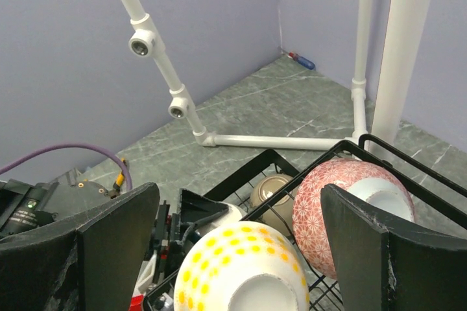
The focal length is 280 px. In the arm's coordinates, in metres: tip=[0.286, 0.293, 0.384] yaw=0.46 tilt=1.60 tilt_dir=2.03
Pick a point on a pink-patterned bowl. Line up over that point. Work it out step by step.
Pink-patterned bowl: at (357, 175)
Going straight down, the gripper lands at: (266, 254)
Gap right in the picture: about 0.081 m
Gap up in the picture: about 0.062 m
Picture right, in the arm's axes = (cos(yaw), sin(yaw)) = (cos(0.46), sin(0.46)) = (0.896, 0.444)
Picture up, in the arm's axes = (-sin(yaw), cos(yaw)) = (-0.444, 0.896)
Move = gap right * picture right + gap up * picture up = 0.081 * (0.896, 0.444) + 0.062 * (-0.444, 0.896) = (0.045, 0.092) m
Target = tip + move = (0.286, 0.293) + (0.045, 0.092) = (0.331, 0.385) m
Distance to move = sqrt(0.045^2 + 0.092^2) = 0.102 m
Lined up already (within 0.02 m)? 0.102 >= 0.02, so no
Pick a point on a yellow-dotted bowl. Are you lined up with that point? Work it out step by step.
Yellow-dotted bowl: at (240, 273)
Going straight down, the gripper lands at: (266, 254)
Gap right in the picture: about -0.018 m
Gap up in the picture: about -0.016 m
Picture right, in the arm's axes = (cos(yaw), sin(yaw)) = (cos(0.46), sin(0.46)) = (0.896, 0.444)
Picture up, in the arm's axes = (-sin(yaw), cos(yaw)) = (-0.444, 0.896)
Move = gap right * picture right + gap up * picture up = -0.018 * (0.896, 0.444) + (-0.016) * (-0.444, 0.896) = (-0.009, -0.022) m
Target = tip + move = (0.286, 0.293) + (-0.009, -0.022) = (0.277, 0.271) m
Distance to move = sqrt((-0.009)^2 + (-0.022)^2) = 0.024 m
Lined up (within 0.02 m)? 0.024 >= 0.02, so no
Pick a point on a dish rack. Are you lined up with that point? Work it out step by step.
Dish rack: at (230, 191)
Going straight down, the gripper lands at: (266, 254)
Gap right in the picture: about -0.105 m
Gap up in the picture: about 0.235 m
Picture right, in the arm's axes = (cos(yaw), sin(yaw)) = (cos(0.46), sin(0.46)) = (0.896, 0.444)
Picture up, in the arm's axes = (-sin(yaw), cos(yaw)) = (-0.444, 0.896)
Move = gap right * picture right + gap up * picture up = -0.105 * (0.896, 0.444) + 0.235 * (-0.444, 0.896) = (-0.198, 0.164) m
Target = tip + move = (0.286, 0.293) + (-0.198, 0.164) = (0.088, 0.457) m
Distance to move = sqrt((-0.198)^2 + 0.164^2) = 0.257 m
Lined up (within 0.02 m)? 0.257 >= 0.02, so no
